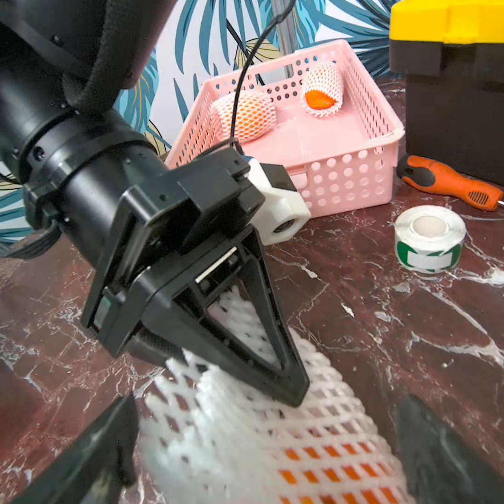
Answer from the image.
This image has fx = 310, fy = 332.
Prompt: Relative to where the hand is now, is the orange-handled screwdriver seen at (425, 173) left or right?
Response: Right, no doubt.

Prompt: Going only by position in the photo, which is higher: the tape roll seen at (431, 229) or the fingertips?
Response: The tape roll seen at (431, 229) is higher in the photo.

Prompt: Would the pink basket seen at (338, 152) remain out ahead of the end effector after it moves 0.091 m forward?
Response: Yes.

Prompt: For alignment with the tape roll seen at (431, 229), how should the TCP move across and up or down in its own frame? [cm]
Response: The in-plane displacement from the gripper axis to the tape roll seen at (431, 229) amounts to 14.2 cm to the right and 3.1 cm down.

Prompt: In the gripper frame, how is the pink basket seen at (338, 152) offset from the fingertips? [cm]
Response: Move the gripper 6.5 cm to the right, 2.1 cm up and 22.4 cm forward.

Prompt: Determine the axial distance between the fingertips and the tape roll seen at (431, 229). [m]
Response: 0.181 m forward.

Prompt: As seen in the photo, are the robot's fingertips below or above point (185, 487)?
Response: The robot's fingertips appear above point (185, 487) in the photo.

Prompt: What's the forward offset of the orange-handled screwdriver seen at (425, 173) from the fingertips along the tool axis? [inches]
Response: 9.9 in from the fingertips.

